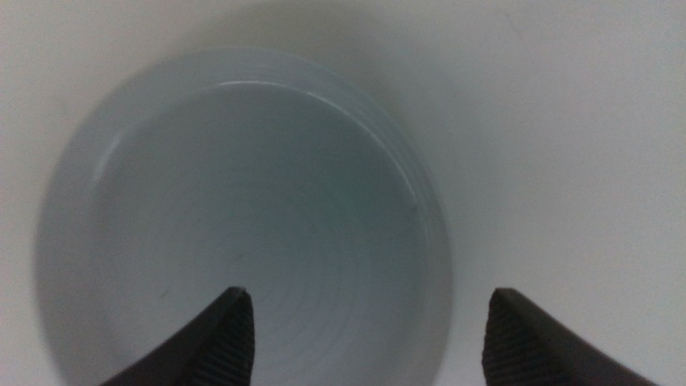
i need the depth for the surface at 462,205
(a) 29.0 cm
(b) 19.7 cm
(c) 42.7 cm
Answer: (b)
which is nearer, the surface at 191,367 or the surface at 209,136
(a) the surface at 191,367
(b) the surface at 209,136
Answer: (a)
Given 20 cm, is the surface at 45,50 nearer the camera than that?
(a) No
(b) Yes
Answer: (a)
